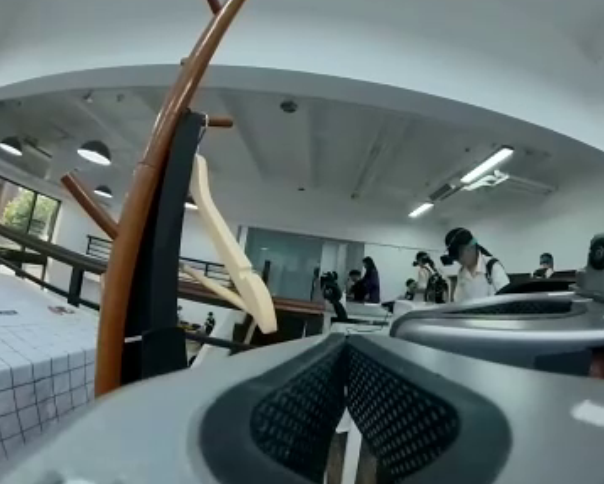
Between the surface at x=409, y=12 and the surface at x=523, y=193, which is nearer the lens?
surface at x=409, y=12
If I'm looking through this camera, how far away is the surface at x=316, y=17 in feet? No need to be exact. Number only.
4
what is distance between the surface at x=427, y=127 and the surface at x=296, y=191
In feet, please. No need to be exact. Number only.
10
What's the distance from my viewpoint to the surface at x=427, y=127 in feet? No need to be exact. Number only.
10
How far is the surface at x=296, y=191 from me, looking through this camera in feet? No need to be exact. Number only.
18
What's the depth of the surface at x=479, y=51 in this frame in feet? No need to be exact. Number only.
4
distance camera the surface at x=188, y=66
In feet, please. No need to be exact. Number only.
1
